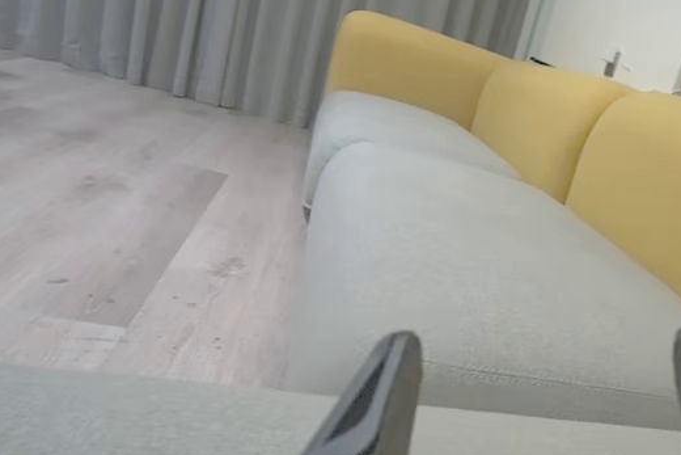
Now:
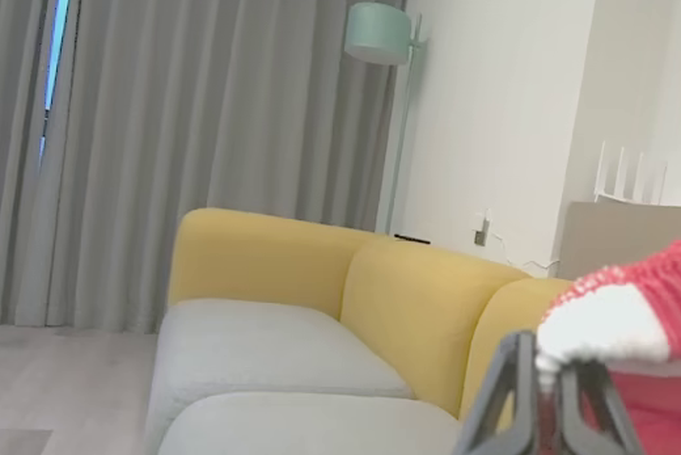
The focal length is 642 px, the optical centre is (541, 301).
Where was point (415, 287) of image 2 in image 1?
[543, 97]
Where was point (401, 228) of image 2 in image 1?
[538, 54]
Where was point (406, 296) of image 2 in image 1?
[533, 106]
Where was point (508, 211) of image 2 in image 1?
[641, 43]
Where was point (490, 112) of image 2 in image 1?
out of view
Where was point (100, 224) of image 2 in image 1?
[271, 20]
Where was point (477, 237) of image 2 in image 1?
[607, 68]
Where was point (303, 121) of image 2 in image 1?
out of view
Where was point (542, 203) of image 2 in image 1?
[676, 33]
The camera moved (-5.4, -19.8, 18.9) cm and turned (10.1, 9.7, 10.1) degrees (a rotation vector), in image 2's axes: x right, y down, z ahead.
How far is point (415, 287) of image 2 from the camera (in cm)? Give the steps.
In image 1: (543, 97)
Lens distortion: small
With the camera's turn undone = (543, 97) rotated by (-10.1, -9.7, -10.1) degrees = (410, 226)
Shift in y = 226 - 287 = -61 px
Pixels from centre = 226 - 301 = -75 px
Depth = (focal length × move down - pixels from centre × move ahead) / shift = (642 × (-19.8) - (-75) × 18.9) / (-61) = (-12711.6 - (-1417.5)) / (-61) = -11294.1 / (-61) = 185.1 cm
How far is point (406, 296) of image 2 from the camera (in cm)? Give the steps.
In image 1: (533, 106)
Lens distortion: small
With the camera's turn undone = (533, 106) rotated by (-10.1, -9.7, -10.1) degrees = (402, 235)
Shift in y = 235 - 296 = -61 px
Pixels from centre = 235 - 301 = -66 px
Depth = (focal length × move down - pixels from centre × move ahead) / shift = (642 × (-19.8) - (-66) × 18.9) / (-61) = (-12711.6 - (-1247.4)) / (-61) = -11464.2 / (-61) = 187.9 cm
